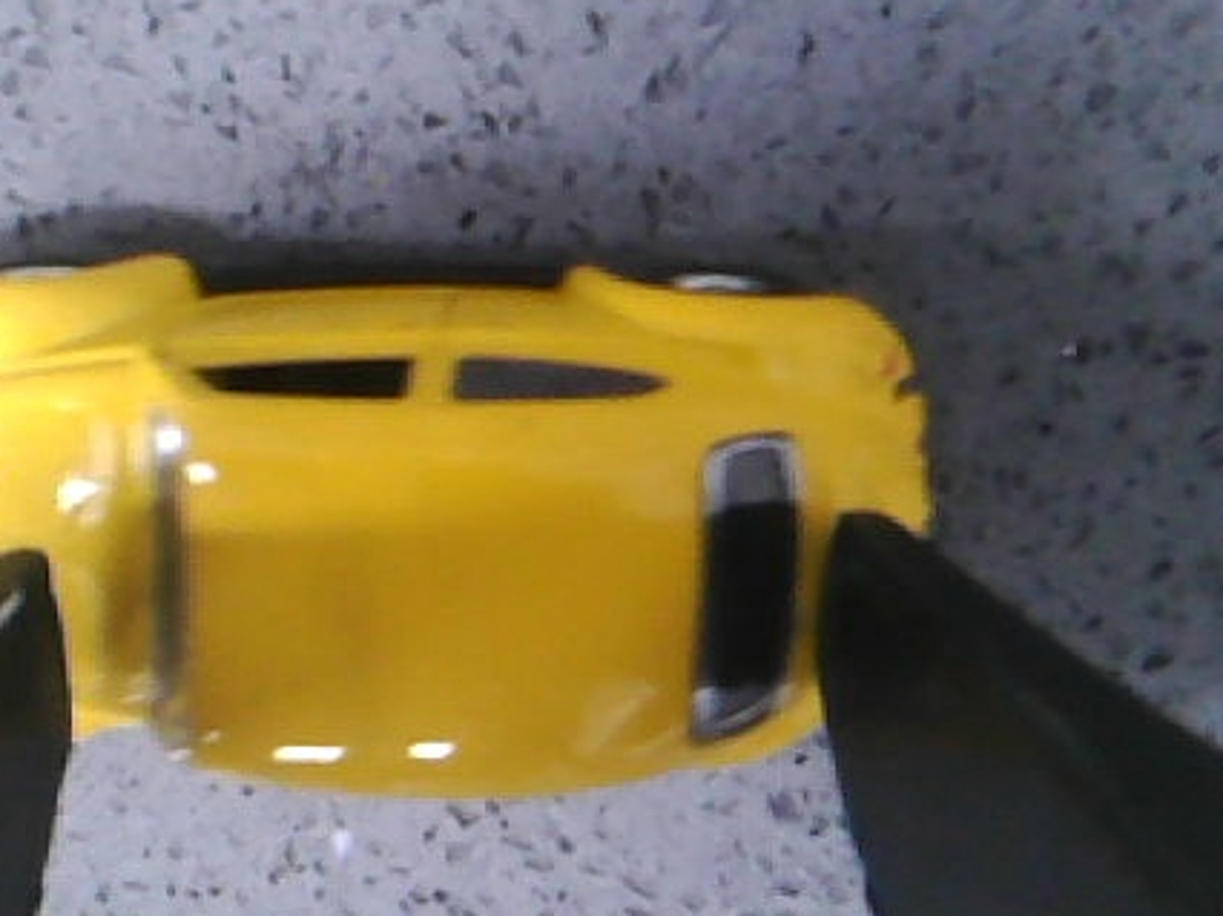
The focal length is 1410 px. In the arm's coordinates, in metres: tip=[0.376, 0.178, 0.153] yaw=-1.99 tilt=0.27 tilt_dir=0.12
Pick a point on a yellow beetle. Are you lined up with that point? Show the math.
Yellow beetle: pixel (377, 538)
Where the gripper would land: (466, 642)
Offset right in the image ~ -0.007 m
Offset up in the image ~ 0.009 m
Image right, in the arm's axes = (cos(yaw), sin(yaw)) = (cos(-1.99), sin(-1.99)) = (-0.407, -0.913)
Image up, in the arm's axes = (-sin(yaw), cos(yaw)) = (0.913, -0.407)
Move = offset right * image right + offset up * image up = -0.007 * (-0.407, -0.913) + 0.009 * (0.913, -0.407) = (0.011, 0.003) m
Goal = tip + move = (0.376, 0.178) + (0.011, 0.003) = (0.387, 0.181) m
Length of the move = sqrt(0.011**2 + 0.003**2) = 0.011 m
Lined up (within 0.02 m)? 0.011 < 0.02, so yes
